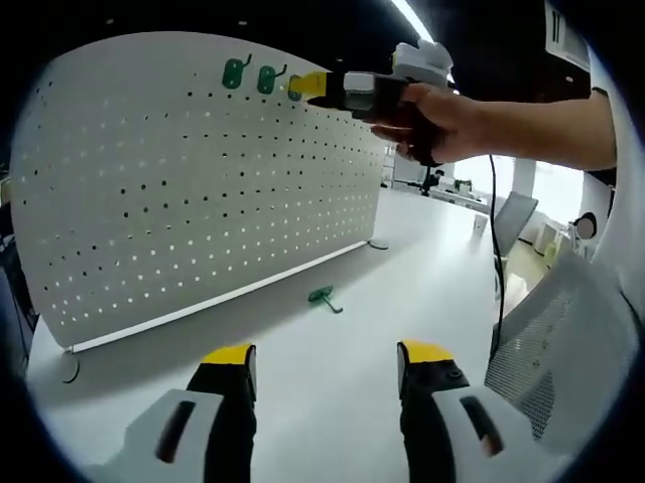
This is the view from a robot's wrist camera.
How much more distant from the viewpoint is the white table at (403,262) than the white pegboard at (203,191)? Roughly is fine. 249 mm
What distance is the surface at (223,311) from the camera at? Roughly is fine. 270 mm
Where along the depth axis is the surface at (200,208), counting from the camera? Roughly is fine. 225 mm
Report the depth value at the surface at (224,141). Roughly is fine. 216 mm
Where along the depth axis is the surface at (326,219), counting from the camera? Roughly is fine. 409 mm
